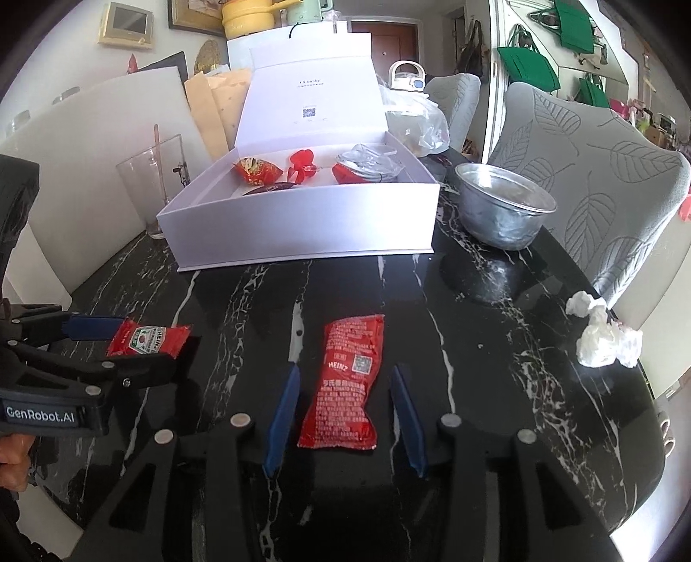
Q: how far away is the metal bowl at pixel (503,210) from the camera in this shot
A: 16.7 centimetres.
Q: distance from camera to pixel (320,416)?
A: Close to 11.2 centimetres.
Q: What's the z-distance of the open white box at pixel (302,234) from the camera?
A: I'd say 19.0 centimetres.
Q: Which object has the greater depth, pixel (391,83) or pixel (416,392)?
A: The more distant is pixel (391,83).
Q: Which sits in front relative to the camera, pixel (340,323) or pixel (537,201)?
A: Pixel (340,323) is in front.
